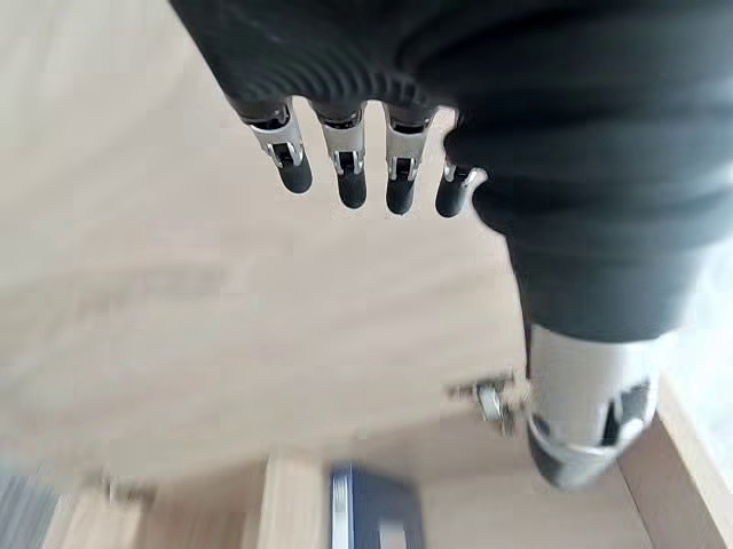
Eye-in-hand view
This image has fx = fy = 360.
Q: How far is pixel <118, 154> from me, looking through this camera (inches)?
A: approximately 9.0 in
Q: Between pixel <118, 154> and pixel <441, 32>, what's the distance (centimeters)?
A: approximately 25.5 cm
